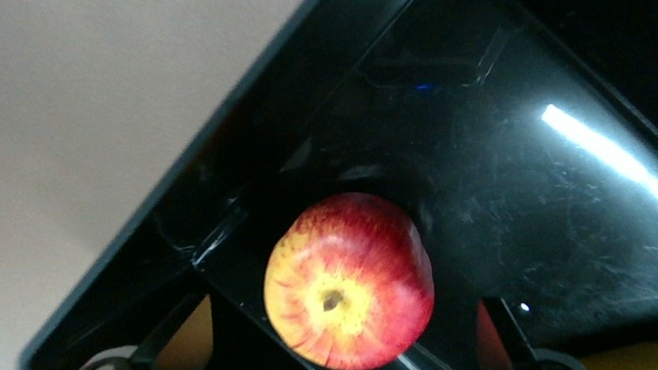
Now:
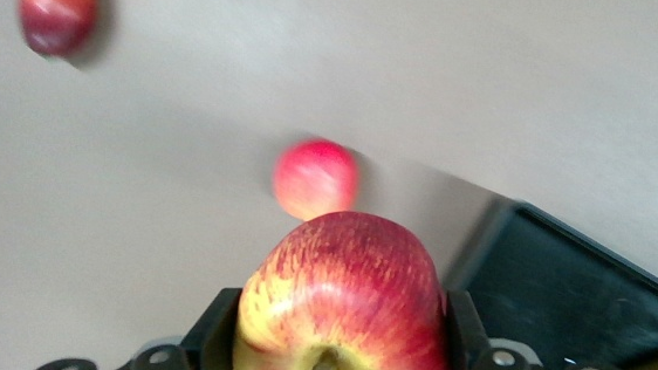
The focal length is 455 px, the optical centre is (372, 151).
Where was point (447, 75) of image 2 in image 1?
out of view
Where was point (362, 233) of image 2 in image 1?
moved
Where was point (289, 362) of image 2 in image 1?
moved
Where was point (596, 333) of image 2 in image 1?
[586, 268]
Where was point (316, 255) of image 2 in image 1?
moved
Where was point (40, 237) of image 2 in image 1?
out of view
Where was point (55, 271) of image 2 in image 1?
out of view
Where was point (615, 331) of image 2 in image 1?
[623, 272]
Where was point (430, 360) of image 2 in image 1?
moved
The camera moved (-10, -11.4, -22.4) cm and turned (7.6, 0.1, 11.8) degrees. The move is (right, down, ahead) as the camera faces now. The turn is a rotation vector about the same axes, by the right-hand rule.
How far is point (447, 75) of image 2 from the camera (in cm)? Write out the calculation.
Match in image 1: out of view, so can't triangulate
Estimated depth ≈ 44.4 cm
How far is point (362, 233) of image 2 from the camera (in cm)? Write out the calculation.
Match in image 1: it moved, so can't triangulate
Estimated depth ≈ 14.3 cm
